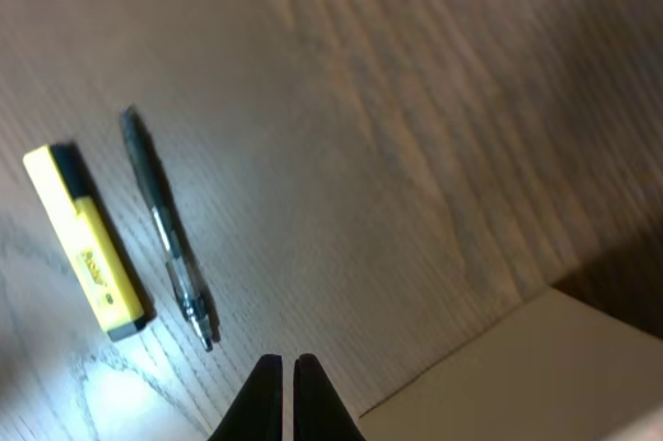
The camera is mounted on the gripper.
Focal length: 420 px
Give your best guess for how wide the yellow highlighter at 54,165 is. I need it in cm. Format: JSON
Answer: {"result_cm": 2.5}
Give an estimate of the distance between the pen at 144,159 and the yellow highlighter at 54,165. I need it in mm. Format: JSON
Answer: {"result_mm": 49}
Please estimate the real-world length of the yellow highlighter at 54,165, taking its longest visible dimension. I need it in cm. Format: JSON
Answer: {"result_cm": 11.5}
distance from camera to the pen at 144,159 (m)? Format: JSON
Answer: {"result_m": 0.226}
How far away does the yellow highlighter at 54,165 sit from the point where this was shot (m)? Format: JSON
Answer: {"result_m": 0.224}
